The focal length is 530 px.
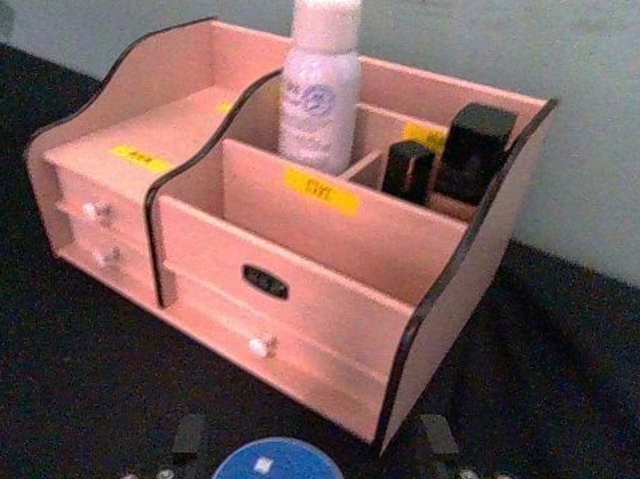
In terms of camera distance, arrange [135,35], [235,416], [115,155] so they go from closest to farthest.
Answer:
[235,416] → [115,155] → [135,35]

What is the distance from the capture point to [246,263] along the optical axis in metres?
0.279

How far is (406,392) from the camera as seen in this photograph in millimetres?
262

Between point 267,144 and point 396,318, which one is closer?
point 396,318

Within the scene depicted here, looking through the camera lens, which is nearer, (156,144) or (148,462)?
(148,462)

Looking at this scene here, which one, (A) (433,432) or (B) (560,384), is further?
(B) (560,384)

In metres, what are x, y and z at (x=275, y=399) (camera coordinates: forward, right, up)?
(0.298, -0.025, -0.092)

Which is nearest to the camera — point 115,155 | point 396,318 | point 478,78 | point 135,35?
point 396,318

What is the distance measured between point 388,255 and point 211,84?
255 millimetres

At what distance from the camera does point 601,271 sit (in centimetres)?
43.4

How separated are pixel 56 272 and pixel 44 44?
51.1 cm

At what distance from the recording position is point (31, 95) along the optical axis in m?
0.631

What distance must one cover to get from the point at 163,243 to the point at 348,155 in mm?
123

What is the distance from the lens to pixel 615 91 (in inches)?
14.76

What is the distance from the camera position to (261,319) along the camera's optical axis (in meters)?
0.294

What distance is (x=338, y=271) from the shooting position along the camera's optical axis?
0.325 metres

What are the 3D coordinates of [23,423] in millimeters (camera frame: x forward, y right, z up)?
(270, -161, -100)

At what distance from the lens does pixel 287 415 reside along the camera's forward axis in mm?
289

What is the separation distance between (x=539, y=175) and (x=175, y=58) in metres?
0.302

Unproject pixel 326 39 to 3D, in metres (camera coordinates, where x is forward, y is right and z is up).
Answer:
(0.277, 0.003, 0.103)

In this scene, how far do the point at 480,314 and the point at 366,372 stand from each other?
0.135 metres

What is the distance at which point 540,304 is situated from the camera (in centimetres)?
37.7

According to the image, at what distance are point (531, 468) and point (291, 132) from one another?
22.4 centimetres
